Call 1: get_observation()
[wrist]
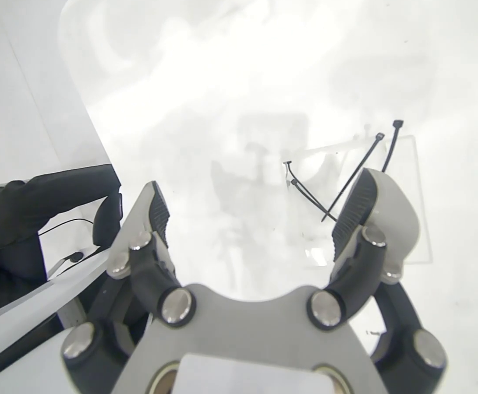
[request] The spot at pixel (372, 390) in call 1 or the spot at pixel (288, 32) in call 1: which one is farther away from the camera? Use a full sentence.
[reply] Between the spot at pixel (372, 390) in call 1 and the spot at pixel (288, 32) in call 1, the greater distance from the camera belongs to the spot at pixel (288, 32) in call 1.
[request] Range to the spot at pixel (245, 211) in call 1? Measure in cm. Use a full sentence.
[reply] Seen from the camera, the spot at pixel (245, 211) in call 1 lies at a depth of 21.2 cm.
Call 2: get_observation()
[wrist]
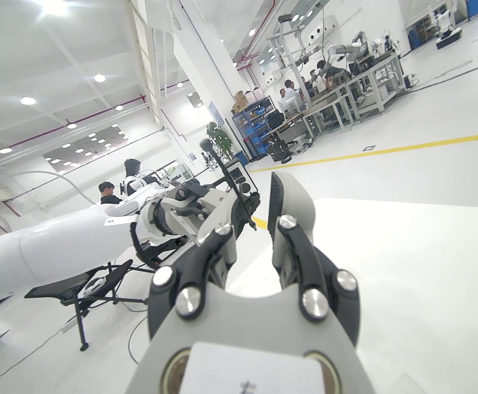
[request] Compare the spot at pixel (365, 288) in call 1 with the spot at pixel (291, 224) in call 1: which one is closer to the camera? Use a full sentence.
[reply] When the spot at pixel (365, 288) in call 1 and the spot at pixel (291, 224) in call 1 are compared by distance to the camera, the closer is the spot at pixel (365, 288) in call 1.
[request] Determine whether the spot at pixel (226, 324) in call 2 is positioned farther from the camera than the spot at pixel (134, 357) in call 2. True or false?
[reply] False
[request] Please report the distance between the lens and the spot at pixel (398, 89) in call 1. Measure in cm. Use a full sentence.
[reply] From the lens, the spot at pixel (398, 89) in call 1 is about 14.2 cm away.
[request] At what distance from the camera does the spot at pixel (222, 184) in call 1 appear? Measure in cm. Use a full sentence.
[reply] Looking through the camera, the spot at pixel (222, 184) in call 1 is about 21.2 cm away.
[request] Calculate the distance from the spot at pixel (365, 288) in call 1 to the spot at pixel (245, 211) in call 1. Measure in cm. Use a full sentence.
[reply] The distance of the spot at pixel (365, 288) in call 1 from the spot at pixel (245, 211) in call 1 is about 15.1 cm.
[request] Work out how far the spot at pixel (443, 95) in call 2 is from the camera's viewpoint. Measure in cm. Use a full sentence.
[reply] Seen from the camera, the spot at pixel (443, 95) in call 2 lies at a depth of 237.3 cm.
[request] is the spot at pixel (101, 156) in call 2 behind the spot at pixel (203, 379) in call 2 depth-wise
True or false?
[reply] True
